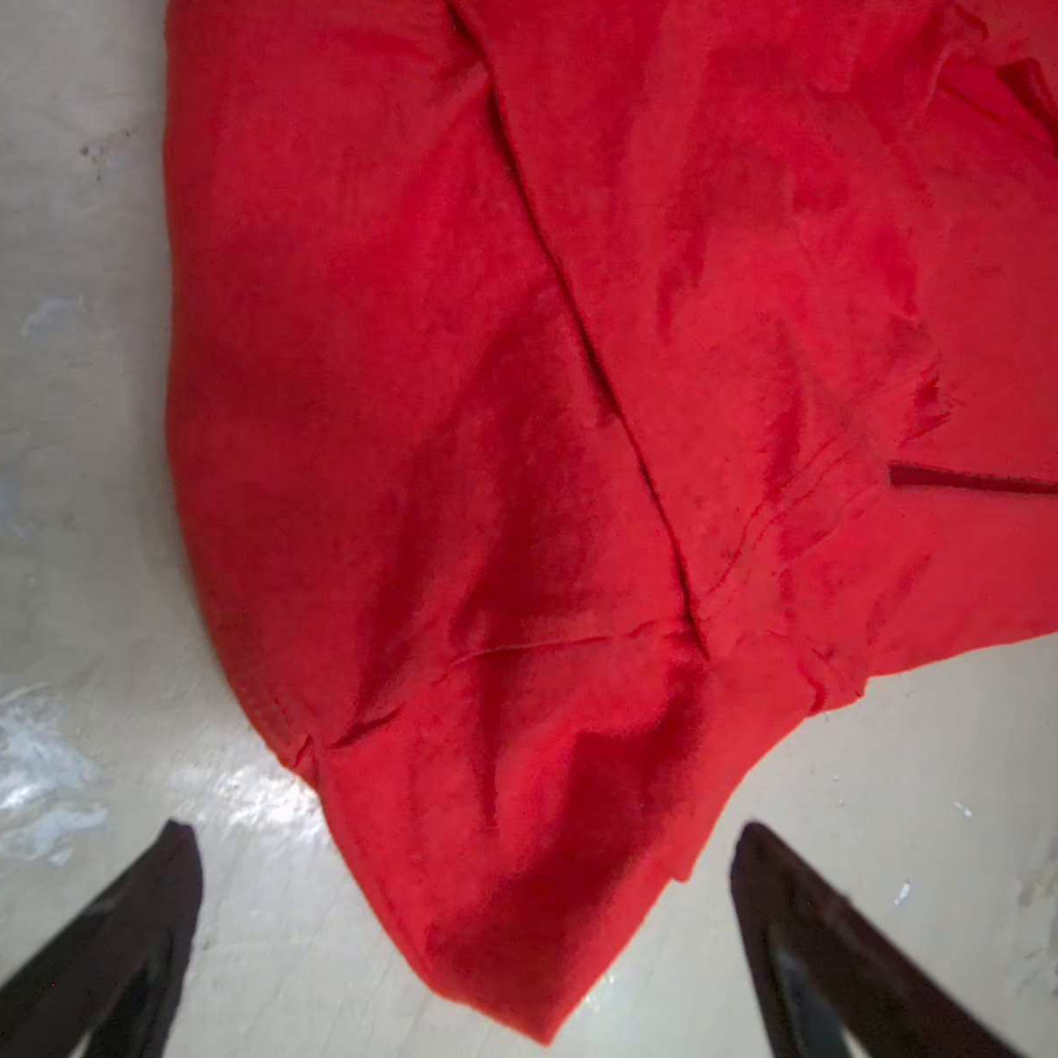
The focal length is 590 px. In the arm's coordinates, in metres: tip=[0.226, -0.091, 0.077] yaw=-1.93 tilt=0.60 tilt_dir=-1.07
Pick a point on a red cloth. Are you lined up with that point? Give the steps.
Red cloth: at (707, 383)
Spot straight below the gripper: (374, 733)
Error right in the picture: about 0.100 m
Error up in the picture: about 0.084 m
Picture right, in the arm's axes = (cos(yaw), sin(yaw)) = (cos(-1.93), sin(-1.93)) = (-0.352, -0.936)
Picture up, in the arm's axes = (-sin(yaw), cos(yaw)) = (0.936, -0.352)
Move = error right * picture right + error up * picture up = 0.100 * (-0.352, -0.936) + 0.084 * (0.936, -0.352) = (0.043, -0.123) m
Target = tip + move = (0.226, -0.091) + (0.043, -0.123) = (0.269, -0.214) m
Distance to move = sqrt(0.043^2 + (-0.123)^2) = 0.130 m
Lined up (within 0.02 m)? 0.130 >= 0.02, so no
